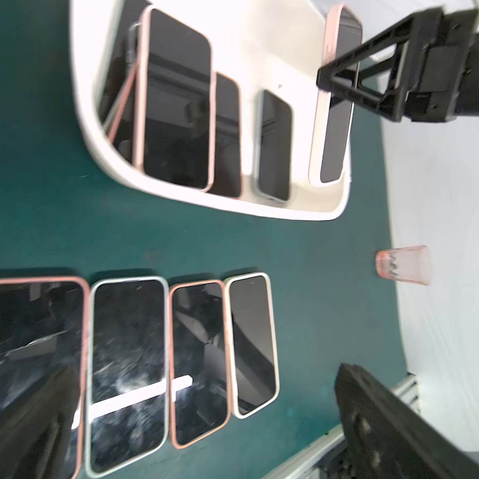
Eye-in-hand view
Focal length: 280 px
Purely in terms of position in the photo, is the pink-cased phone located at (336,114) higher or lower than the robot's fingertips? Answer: Higher.
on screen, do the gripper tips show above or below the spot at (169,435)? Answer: Above.
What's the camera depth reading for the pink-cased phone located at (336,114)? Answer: Roughly 10.3 inches.
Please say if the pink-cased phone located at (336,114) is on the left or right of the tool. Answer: Right.
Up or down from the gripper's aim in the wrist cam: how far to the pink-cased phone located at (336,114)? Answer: 2.3 inches up.
